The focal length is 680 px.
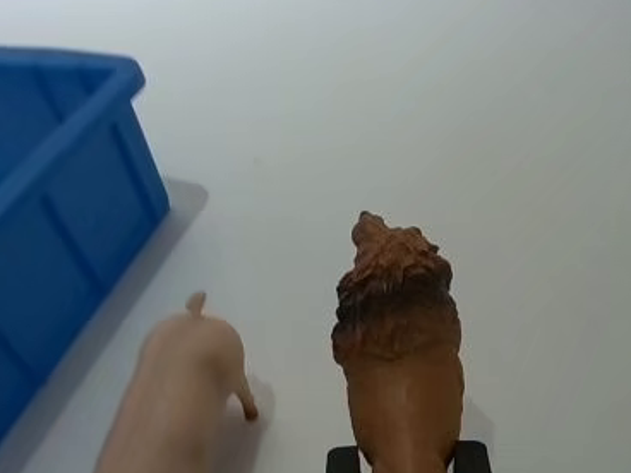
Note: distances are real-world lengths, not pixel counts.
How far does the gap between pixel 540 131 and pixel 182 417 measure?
0.769 feet

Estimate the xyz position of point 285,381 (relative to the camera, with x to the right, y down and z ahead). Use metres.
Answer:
(-0.011, 0.055, 0.253)

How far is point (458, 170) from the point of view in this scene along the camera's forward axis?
1.072 ft

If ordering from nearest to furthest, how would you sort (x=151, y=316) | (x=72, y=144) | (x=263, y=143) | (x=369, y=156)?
(x=72, y=144)
(x=151, y=316)
(x=369, y=156)
(x=263, y=143)

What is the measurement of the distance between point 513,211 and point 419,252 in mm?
146

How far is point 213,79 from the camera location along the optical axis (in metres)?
0.424

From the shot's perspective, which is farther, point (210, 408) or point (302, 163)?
point (302, 163)

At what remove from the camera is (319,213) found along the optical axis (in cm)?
31.9

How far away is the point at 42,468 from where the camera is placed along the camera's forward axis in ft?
0.795

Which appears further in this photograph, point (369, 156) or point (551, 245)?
point (369, 156)

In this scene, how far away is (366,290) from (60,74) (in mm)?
201

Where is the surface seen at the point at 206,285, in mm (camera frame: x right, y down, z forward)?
(-46, 21, 296)

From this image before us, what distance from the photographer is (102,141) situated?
0.281 m

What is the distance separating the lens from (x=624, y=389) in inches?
8.87

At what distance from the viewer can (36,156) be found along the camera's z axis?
254 mm

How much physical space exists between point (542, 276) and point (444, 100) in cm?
13.8

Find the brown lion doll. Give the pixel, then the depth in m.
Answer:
(402, 353), 0.163 m

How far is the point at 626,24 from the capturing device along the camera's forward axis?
0.399 meters
